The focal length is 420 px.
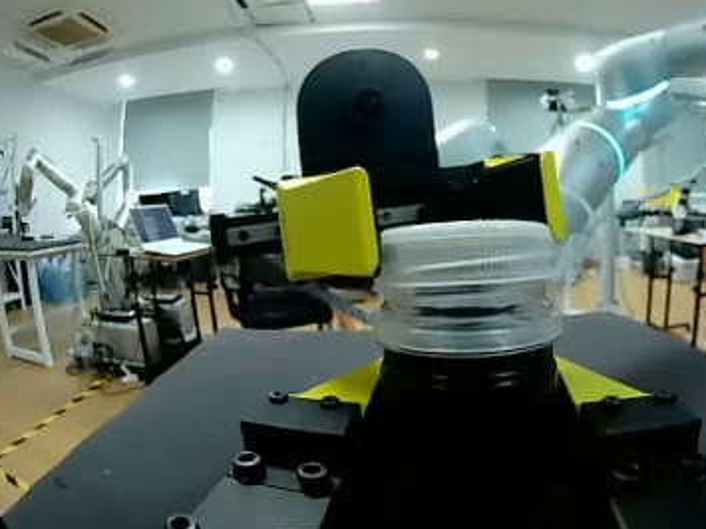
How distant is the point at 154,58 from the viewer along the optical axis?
138.94 inches

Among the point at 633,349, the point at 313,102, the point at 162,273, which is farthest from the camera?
the point at 162,273

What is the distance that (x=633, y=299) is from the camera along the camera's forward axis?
3644 mm

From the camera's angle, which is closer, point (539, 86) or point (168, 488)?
point (168, 488)

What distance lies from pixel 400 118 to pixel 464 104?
14.679 ft

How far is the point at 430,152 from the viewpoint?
0.195 m

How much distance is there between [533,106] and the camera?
4.063 metres

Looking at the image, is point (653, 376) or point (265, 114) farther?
point (265, 114)

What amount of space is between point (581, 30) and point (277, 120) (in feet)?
10.796

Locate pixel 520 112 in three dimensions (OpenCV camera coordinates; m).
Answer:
(1.781, -1.647, 4.098)

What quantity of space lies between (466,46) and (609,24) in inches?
53.17

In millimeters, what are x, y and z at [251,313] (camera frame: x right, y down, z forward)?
(-488, 238, 1971)

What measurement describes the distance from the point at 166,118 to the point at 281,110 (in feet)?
5.057

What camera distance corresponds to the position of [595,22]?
2.706 metres

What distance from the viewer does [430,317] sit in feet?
0.293

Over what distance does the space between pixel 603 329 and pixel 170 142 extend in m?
5.077

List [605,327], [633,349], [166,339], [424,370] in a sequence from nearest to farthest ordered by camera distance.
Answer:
1. [424,370]
2. [633,349]
3. [605,327]
4. [166,339]

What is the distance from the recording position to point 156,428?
352 millimetres

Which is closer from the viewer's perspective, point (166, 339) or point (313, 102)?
point (313, 102)

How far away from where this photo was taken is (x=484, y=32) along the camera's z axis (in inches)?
121.18

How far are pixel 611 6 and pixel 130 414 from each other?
11.983 ft

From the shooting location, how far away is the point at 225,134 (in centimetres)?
457.1

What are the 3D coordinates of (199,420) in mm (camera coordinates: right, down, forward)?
(-158, 155, 381)
